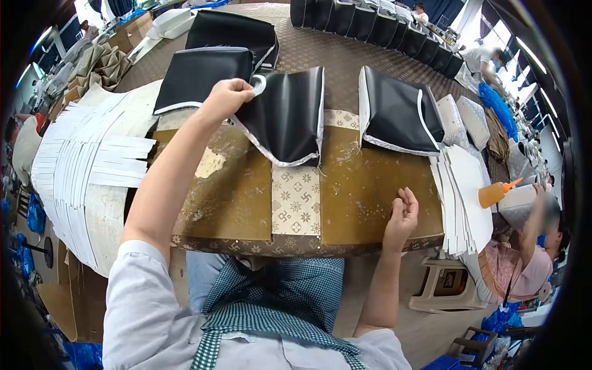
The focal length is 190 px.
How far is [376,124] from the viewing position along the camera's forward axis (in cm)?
41.7

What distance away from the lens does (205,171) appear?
424 millimetres

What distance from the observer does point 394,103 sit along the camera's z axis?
1.426ft

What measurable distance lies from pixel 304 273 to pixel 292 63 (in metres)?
0.746

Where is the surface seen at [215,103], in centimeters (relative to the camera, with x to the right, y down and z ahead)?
(-11.6, -12.8, 26.2)

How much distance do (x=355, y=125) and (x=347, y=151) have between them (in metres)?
0.113

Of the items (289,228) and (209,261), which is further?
(209,261)

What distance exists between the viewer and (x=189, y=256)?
50.0cm

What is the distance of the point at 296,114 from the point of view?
40.4cm

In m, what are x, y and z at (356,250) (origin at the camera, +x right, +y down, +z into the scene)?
(0.157, 0.153, 0.399)

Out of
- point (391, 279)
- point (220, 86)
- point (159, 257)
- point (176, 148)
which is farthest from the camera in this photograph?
point (391, 279)

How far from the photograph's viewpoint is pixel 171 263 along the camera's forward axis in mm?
1009

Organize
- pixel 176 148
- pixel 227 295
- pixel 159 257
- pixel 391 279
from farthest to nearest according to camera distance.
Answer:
pixel 227 295, pixel 391 279, pixel 176 148, pixel 159 257

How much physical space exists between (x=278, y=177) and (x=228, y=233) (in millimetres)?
170

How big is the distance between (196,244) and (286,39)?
92.4cm

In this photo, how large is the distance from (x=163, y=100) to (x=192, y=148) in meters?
0.382

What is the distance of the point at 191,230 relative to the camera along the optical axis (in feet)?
1.201

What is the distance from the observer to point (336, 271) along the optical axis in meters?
0.518

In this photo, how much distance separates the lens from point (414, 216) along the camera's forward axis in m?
0.342

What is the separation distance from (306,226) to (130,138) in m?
0.549

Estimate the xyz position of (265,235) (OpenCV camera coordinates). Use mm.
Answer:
(-48, 106, 381)

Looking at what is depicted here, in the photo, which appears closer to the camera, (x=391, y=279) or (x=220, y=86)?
(x=220, y=86)
